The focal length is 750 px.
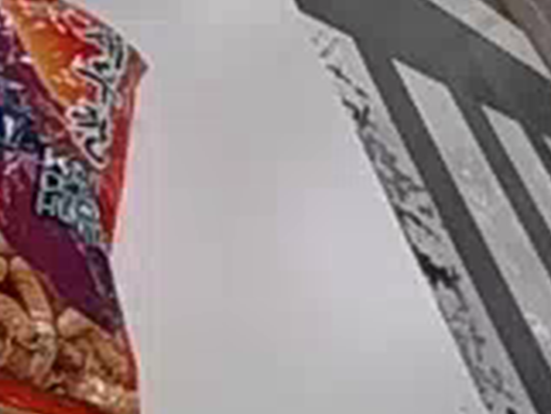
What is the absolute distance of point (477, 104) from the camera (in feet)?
13.774

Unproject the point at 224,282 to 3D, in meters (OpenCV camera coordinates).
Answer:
(-0.029, 0.040, 0.402)

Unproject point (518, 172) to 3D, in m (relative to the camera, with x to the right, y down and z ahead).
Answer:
(1.212, -0.185, 4.085)

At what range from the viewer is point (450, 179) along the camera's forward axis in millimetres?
3223

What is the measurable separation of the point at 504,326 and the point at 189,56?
99.86 inches

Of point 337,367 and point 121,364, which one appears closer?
point 121,364

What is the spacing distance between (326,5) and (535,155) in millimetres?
1920

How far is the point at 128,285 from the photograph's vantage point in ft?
1.128

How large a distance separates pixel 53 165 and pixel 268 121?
0.279 m

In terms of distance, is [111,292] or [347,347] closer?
[111,292]

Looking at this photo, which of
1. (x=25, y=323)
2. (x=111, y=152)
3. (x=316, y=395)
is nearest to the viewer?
(x=25, y=323)

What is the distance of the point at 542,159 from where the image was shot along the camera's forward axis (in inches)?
182.21

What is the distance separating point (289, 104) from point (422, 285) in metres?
0.166

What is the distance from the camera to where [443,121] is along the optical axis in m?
3.566

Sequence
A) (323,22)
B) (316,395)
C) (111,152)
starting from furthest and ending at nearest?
(323,22), (316,395), (111,152)

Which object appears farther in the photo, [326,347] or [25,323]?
[326,347]

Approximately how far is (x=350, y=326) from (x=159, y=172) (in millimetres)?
158

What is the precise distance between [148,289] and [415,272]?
0.929ft

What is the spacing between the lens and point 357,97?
2.901m

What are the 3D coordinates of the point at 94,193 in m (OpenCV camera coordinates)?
(-0.071, -0.005, 0.285)

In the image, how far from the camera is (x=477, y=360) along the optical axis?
250.2cm

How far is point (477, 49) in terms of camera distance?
4933 millimetres

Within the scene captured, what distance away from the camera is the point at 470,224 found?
10.265ft
